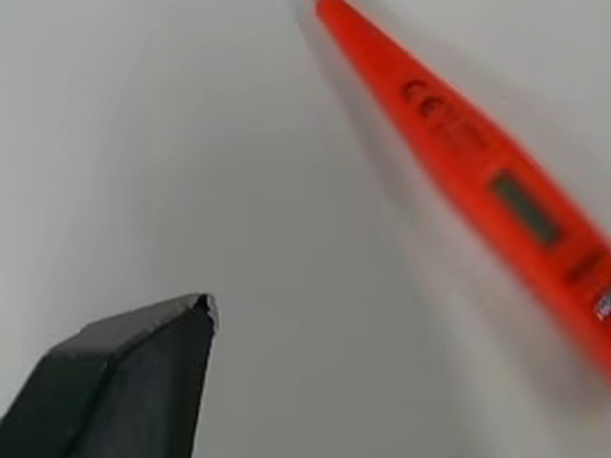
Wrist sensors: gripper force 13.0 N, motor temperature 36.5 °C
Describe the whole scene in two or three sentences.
A slim, tapered red-orange device with a small grey display and a CE mark lies diagonally on a plain, pale surface at the right. A dark, angular gripper finger reaches in from the lower left. The picture is rather blurry.

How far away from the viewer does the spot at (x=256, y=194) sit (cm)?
16.7

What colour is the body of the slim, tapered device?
Bright red-orange

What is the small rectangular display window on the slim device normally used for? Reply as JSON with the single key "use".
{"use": "showing readings"}

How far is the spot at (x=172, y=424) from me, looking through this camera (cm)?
9.1

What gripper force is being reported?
13.0 N

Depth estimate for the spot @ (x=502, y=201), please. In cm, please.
16.4

